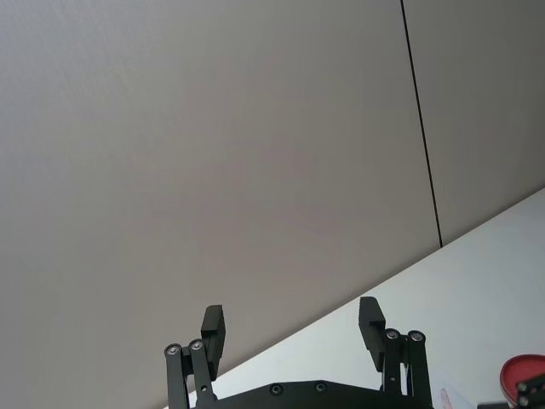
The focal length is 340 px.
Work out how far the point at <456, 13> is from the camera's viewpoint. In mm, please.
487mm
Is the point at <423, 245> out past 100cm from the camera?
No
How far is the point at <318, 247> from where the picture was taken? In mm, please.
453mm
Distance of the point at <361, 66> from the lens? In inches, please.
17.3in
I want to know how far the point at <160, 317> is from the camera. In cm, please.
37.8cm
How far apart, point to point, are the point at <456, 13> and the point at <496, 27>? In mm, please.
90mm
